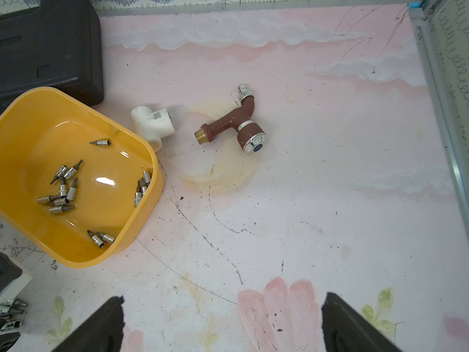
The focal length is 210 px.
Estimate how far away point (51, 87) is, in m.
0.30
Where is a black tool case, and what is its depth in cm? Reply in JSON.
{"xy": [18, 51], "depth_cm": 32.2}
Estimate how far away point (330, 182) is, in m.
0.31
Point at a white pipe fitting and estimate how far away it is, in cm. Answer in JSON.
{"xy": [152, 124], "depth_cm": 31.1}
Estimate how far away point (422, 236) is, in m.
0.29
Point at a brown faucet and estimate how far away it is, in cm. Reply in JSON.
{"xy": [251, 136], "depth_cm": 29.5}
